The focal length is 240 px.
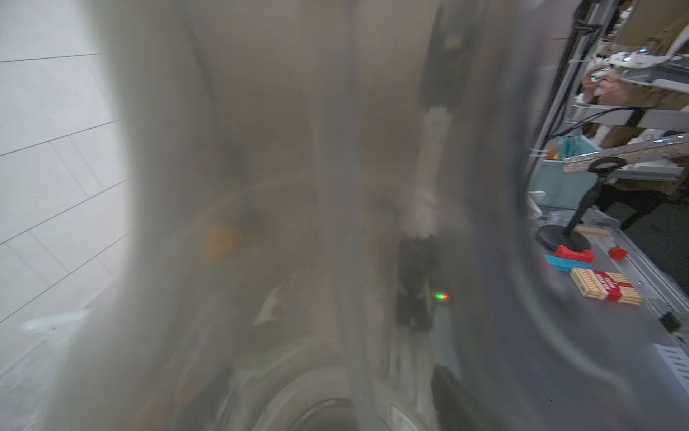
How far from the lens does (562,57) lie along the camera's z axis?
477mm

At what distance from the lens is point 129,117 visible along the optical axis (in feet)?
1.930

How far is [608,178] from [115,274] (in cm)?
121.6

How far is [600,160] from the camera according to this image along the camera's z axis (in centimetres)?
51.9

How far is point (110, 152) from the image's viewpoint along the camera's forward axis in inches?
23.53

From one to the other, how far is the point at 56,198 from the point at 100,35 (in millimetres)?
357

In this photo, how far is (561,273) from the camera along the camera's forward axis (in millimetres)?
570

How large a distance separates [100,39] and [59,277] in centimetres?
51.6

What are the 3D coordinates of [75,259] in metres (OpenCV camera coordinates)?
(-0.613, 0.072, 0.570)

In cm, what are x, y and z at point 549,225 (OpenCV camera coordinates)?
(59.5, -0.2, 66.3)

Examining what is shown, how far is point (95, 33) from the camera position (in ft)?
1.761

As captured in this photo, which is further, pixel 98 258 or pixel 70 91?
pixel 98 258

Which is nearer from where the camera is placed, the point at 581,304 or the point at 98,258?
the point at 581,304

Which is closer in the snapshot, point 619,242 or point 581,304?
point 581,304

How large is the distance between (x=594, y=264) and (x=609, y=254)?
6.6cm

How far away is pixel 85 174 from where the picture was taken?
561 millimetres

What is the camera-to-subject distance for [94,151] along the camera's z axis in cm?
56.9

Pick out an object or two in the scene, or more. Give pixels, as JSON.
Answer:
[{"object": "bottle", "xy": [298, 186]}]
